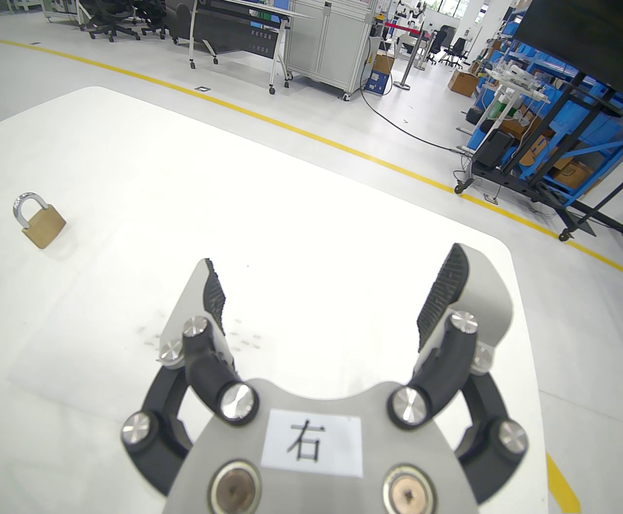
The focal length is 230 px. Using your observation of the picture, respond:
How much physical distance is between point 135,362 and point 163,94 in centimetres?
278.5

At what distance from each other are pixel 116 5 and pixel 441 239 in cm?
547.2

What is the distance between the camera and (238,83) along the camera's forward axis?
2.588 meters

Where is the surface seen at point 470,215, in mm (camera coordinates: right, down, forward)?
(1211, -214, 1781)

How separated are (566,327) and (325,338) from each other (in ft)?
5.879

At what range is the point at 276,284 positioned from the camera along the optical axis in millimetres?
284

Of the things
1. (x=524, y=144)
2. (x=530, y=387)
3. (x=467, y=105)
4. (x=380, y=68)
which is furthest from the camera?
(x=467, y=105)

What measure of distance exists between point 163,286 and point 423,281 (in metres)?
0.334

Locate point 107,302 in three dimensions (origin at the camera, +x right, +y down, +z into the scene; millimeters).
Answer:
(-220, 64, 232)

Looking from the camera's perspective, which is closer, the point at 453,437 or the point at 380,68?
the point at 453,437

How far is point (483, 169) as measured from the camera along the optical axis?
1959mm

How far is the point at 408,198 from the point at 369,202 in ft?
4.961

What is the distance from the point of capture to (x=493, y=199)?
2.002m

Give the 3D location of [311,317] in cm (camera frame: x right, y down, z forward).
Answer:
(-0.3, 8.5, 26.6)

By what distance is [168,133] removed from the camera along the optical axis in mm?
440

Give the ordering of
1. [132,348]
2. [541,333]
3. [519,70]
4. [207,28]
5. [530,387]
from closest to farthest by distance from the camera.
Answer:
[132,348], [530,387], [541,333], [519,70], [207,28]

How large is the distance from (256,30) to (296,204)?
3144 millimetres

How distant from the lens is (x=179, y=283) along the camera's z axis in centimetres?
26.1

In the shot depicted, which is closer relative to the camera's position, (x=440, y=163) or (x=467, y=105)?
(x=440, y=163)

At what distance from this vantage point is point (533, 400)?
0.252 metres

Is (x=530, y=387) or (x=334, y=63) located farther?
(x=334, y=63)

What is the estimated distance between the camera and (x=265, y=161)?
44.6cm

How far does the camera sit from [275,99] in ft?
8.146
